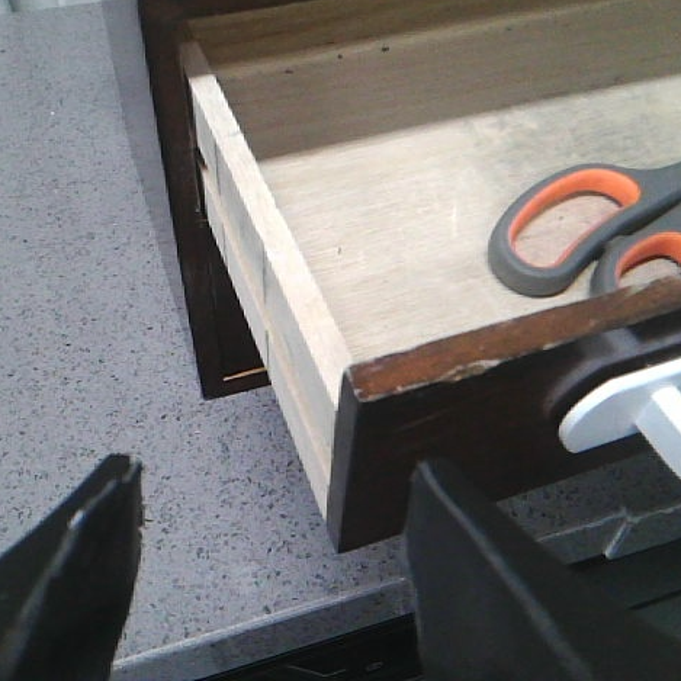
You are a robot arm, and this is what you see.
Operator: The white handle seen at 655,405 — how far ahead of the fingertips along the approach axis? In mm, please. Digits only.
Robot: 51
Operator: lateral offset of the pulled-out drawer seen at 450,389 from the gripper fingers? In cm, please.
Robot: right: 3.7
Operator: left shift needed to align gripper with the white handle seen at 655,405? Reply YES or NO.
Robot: NO
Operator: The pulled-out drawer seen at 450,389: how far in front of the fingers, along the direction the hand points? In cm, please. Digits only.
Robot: 3.6
